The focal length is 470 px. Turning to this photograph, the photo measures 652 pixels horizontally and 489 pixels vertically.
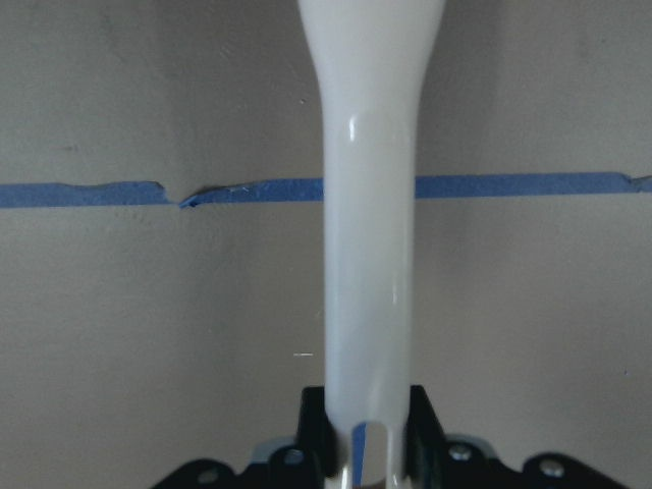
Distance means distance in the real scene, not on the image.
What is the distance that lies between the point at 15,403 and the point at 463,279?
23.2cm

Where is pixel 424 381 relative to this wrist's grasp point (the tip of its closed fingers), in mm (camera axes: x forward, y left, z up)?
(92, -39, -15)

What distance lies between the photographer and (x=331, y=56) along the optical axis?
117mm

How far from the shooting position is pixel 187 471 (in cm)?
10.4

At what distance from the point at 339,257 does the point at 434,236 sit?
92mm

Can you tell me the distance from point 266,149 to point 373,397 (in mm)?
100

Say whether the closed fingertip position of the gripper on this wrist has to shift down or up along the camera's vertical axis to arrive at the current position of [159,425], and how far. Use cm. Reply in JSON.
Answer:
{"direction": "down", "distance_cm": 3.9}

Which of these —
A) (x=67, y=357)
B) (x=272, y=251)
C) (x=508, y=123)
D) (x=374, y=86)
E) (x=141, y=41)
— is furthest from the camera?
(x=67, y=357)

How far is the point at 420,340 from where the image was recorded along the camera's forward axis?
23.7 cm

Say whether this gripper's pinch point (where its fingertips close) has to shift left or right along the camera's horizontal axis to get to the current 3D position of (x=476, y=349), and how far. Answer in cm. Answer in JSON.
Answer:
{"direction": "right", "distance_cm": 6.4}

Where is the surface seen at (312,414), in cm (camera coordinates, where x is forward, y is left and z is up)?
(13.7, 0.6, -5.0)

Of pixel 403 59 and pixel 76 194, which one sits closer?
pixel 403 59

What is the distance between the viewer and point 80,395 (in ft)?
0.782

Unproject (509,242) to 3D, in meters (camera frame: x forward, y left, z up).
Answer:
(0.211, -0.080, -0.001)

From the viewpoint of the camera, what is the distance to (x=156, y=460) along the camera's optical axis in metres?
0.268

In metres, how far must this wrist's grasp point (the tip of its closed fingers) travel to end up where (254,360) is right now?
0.090

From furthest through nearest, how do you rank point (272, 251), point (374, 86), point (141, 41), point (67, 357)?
point (67, 357), point (272, 251), point (141, 41), point (374, 86)

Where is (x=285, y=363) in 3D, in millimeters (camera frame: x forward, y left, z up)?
(238, 23, -62)

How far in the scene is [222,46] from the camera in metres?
0.160

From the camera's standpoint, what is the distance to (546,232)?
210 mm

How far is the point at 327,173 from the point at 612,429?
0.894 ft

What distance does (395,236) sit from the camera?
0.123 metres

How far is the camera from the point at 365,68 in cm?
11.5

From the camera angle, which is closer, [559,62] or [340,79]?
[340,79]

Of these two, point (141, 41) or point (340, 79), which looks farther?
point (141, 41)

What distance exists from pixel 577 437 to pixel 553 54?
0.767ft

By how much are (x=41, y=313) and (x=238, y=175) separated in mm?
113
